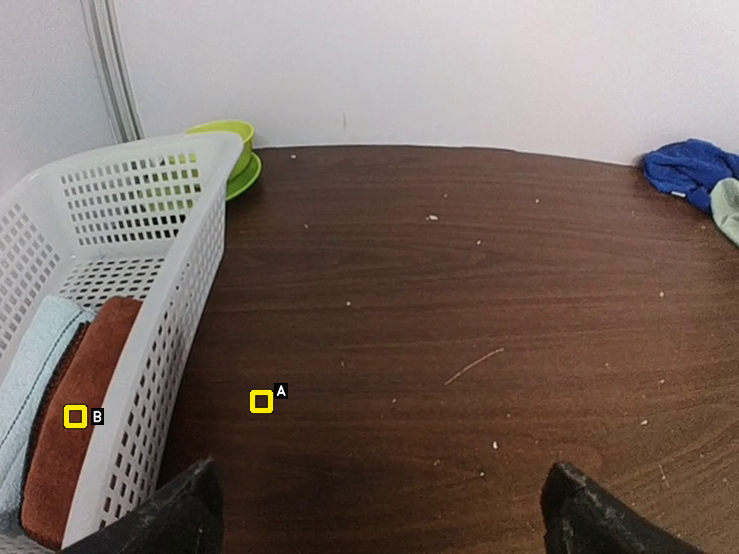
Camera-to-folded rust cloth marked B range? Around 15.5 cm
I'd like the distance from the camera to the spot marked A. Around 24.0 cm
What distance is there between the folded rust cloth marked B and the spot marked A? Around 12.0 cm
